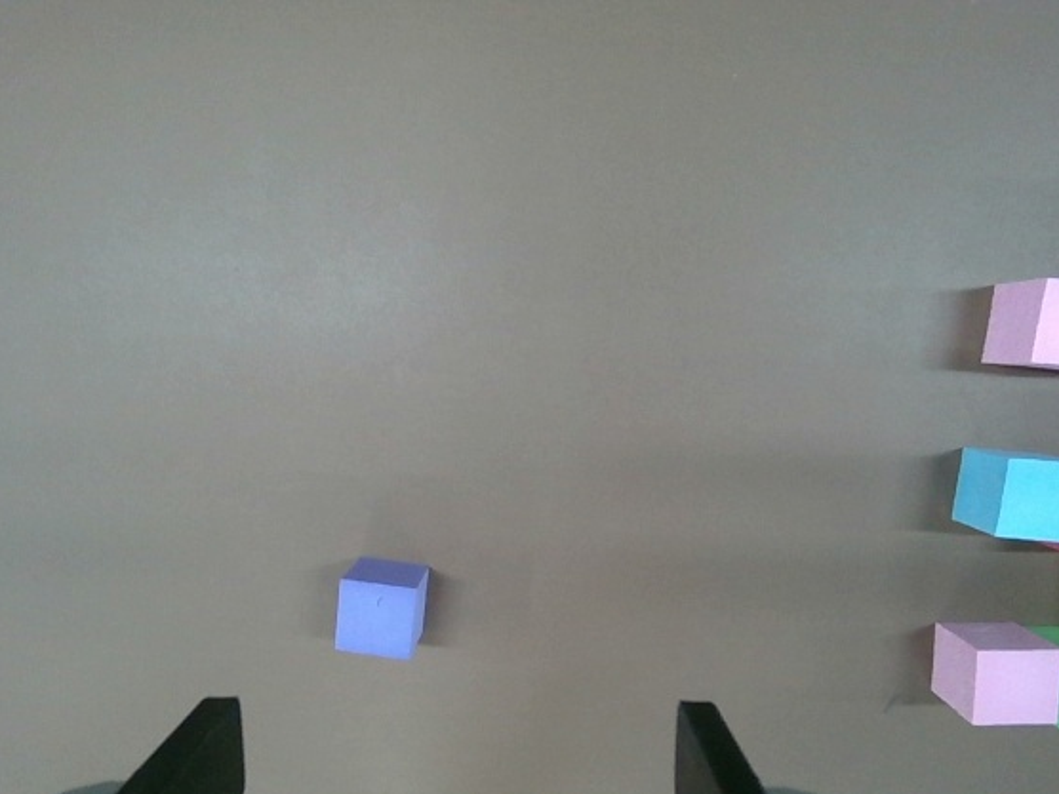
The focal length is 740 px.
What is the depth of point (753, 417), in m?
0.590
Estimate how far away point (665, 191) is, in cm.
56.9
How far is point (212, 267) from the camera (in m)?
0.599
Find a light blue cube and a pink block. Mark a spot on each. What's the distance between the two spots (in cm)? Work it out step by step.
Light blue cube: at (1014, 496), depth ≈ 52.4 cm
Pink block: at (997, 674), depth ≈ 54.5 cm
Offset across the image ≈ 13.4 cm
Depth offset = 54.5 - 52.4 = 2.1 cm
Distance = √(offset across the image² + depth offset²) = √(13.4² + 2.1²) = 13.6 cm
